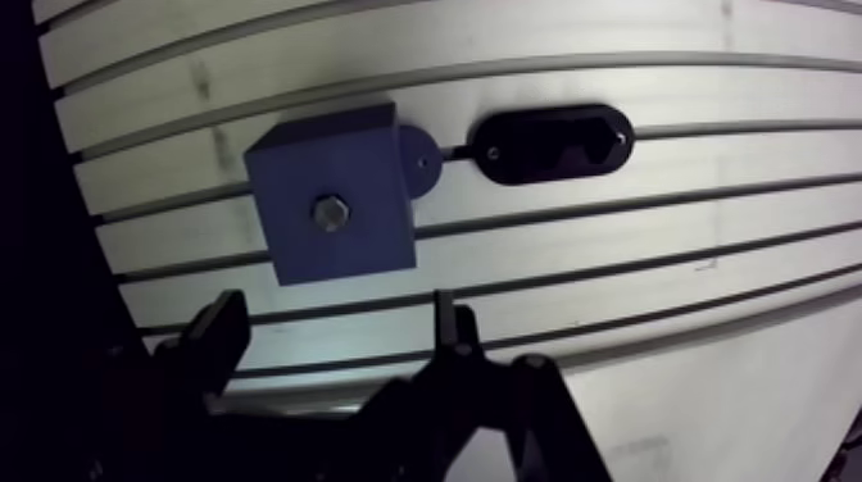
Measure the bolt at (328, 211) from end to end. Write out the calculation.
Actual size: about 1.8 cm
Edges: (317, 200), (342, 226)
Size in pixels = sqrt((342 - 317)^2 + (226 - 200)^2) = 36 px
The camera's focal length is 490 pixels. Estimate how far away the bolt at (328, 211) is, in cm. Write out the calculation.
Depth = focal length * actual size / size in pixels = 490 * 1.8 / 36 = 24.5 cm
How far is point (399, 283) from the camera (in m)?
0.34
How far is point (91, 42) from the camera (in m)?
0.25
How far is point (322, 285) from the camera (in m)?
0.34
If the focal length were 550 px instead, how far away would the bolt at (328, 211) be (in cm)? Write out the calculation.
Depth = focal length * actual size / size in pixels = 550 * 1.8 / 36 = 27.5 cm
